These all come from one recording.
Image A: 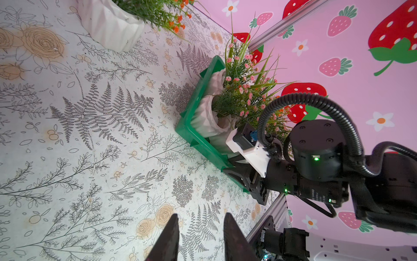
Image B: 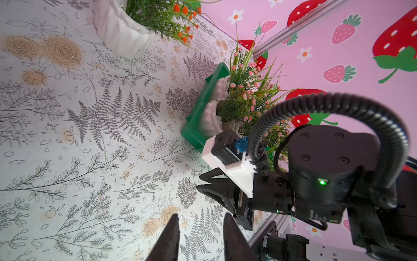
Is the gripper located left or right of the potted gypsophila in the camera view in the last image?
right

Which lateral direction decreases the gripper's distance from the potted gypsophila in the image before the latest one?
left

